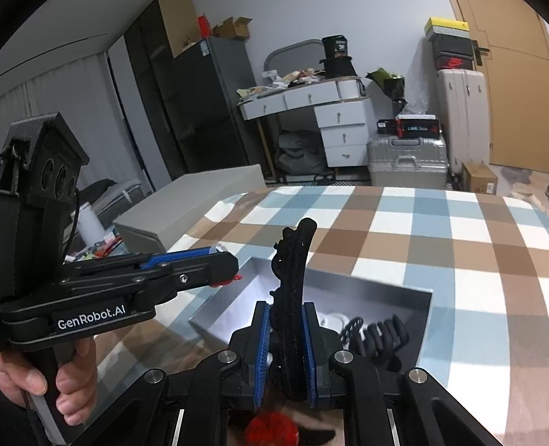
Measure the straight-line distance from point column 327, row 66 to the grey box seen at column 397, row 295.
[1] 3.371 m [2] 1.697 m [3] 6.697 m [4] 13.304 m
2
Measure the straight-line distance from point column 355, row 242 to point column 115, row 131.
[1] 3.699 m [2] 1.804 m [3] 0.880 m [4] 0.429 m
1
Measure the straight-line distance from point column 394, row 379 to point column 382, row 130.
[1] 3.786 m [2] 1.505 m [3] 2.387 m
2
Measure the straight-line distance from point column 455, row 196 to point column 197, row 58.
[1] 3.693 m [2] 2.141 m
2
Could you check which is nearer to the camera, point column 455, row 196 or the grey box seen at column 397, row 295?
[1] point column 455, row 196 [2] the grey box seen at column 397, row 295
2
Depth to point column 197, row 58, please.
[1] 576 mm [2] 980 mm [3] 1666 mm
3
